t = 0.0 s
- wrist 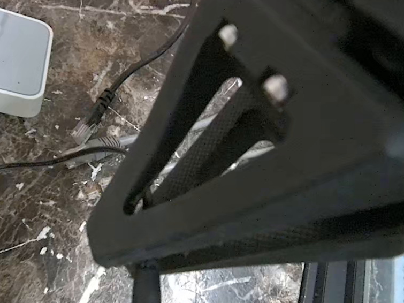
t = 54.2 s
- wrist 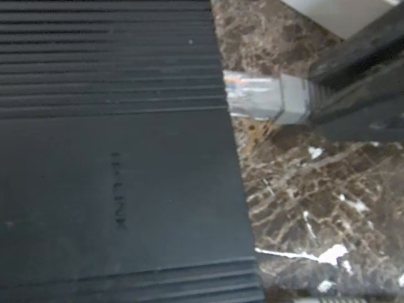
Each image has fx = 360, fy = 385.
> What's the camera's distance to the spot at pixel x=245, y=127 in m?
0.135 metres
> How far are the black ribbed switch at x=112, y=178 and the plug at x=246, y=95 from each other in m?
0.053 metres
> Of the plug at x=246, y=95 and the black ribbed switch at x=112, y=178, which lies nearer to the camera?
the black ribbed switch
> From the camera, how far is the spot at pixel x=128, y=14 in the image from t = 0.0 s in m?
0.343 metres
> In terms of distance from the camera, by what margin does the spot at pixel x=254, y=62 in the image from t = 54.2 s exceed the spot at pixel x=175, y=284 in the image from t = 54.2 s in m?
0.062 metres
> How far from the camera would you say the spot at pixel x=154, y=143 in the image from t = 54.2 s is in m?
0.093 metres
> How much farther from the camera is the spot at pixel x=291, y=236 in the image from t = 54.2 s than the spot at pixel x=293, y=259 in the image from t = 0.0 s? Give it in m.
0.023 metres
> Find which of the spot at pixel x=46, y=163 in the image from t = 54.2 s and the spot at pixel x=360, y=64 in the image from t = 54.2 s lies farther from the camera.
the spot at pixel x=360, y=64 in the image from t = 54.2 s
